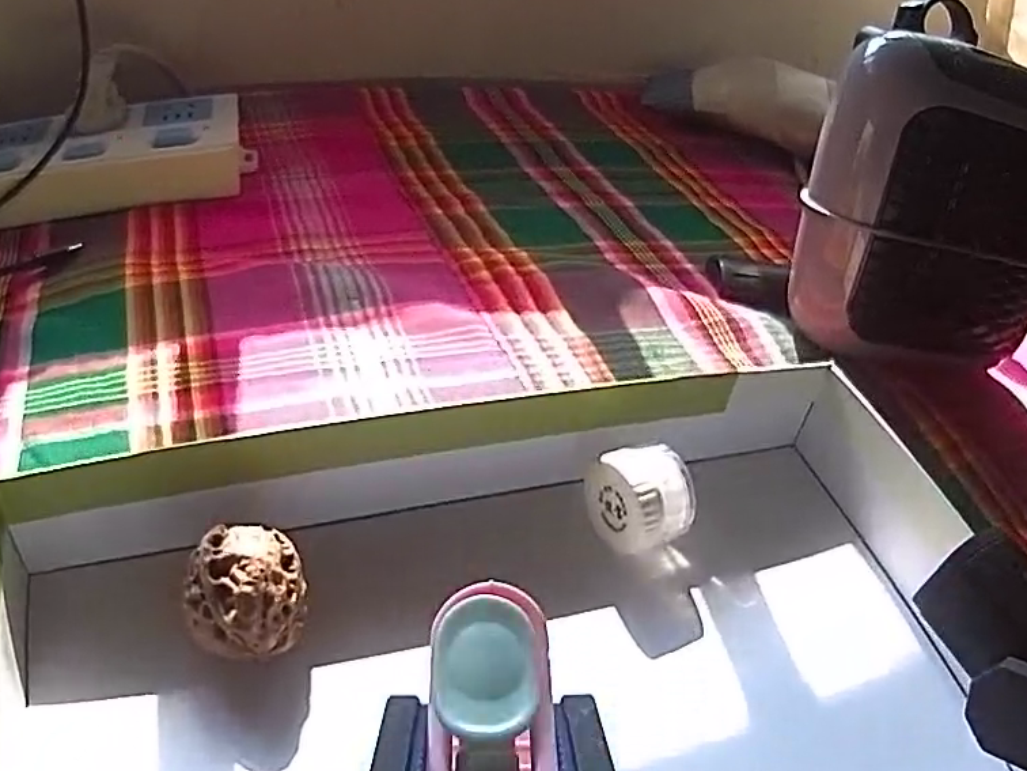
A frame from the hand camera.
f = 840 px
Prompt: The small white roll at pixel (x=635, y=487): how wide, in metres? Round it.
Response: around 0.03 metres

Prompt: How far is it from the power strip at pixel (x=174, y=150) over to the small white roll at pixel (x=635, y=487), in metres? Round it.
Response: around 0.26 metres

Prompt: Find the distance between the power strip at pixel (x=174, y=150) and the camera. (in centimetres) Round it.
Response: around 32 centimetres

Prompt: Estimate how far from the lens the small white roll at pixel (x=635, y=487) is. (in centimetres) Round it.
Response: around 21 centimetres

